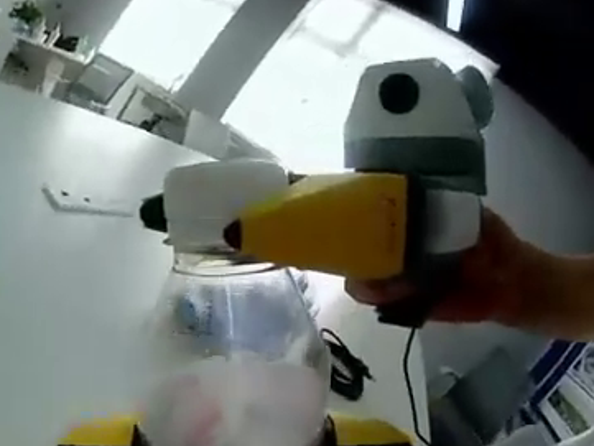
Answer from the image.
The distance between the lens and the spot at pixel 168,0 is 133.7 in.
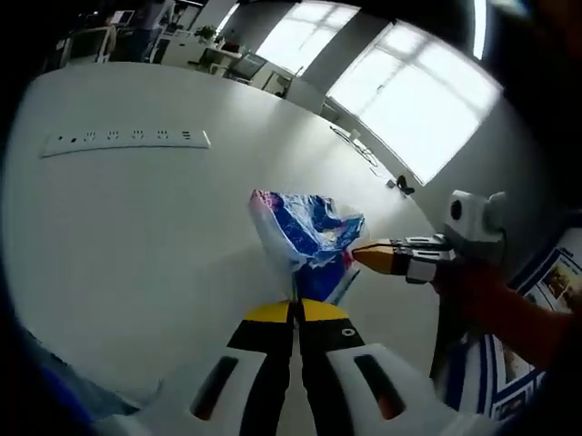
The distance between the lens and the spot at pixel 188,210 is 7.2 in.
